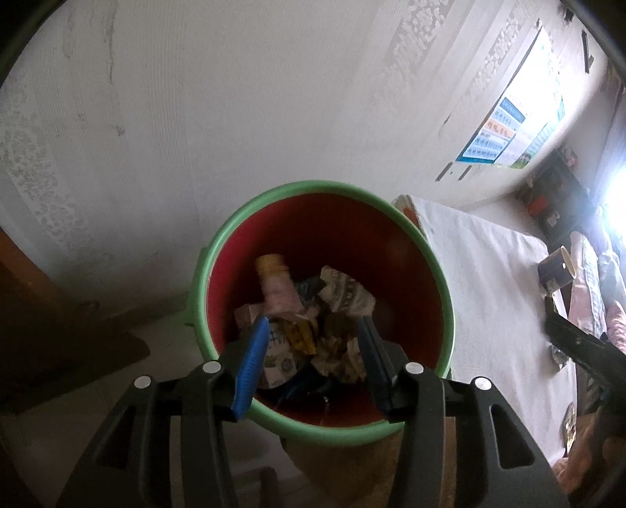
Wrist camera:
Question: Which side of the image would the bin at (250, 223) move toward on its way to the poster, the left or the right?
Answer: right

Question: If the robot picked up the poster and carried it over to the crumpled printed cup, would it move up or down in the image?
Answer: down

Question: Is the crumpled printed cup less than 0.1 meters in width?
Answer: yes

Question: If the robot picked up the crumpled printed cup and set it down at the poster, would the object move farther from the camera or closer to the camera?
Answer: farther

